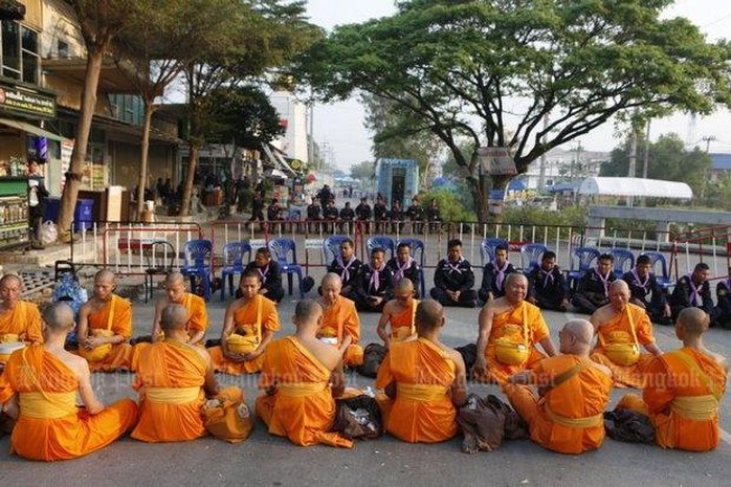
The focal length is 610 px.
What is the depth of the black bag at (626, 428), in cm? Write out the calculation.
Edges: (604, 424), (653, 428)
Physical span ≈ 36.7 cm
Span in the image = √((653 - 604)² + (428 - 424)²) = 49 px
Depth = focal length · physical span / span in the image = 610 · 36.7 / 49 = 456.9 cm
